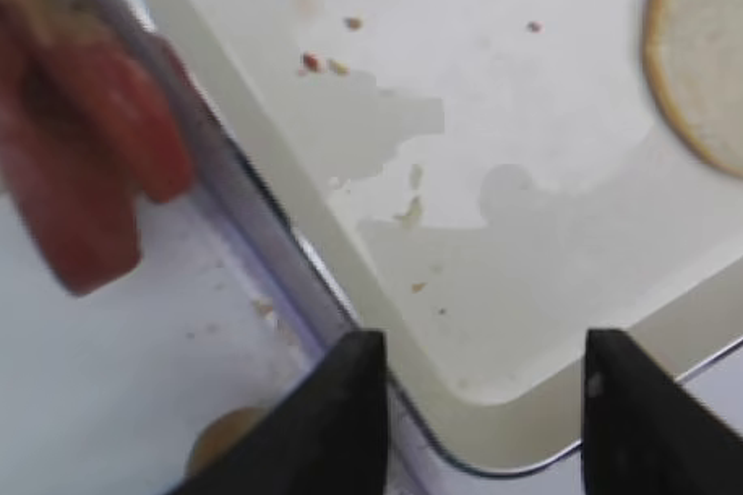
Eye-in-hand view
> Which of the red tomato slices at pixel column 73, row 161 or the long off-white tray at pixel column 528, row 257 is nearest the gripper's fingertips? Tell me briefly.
closer: the red tomato slices
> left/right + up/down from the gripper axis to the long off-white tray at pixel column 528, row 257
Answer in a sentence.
Move 1.4 cm to the right and 3.4 cm down.
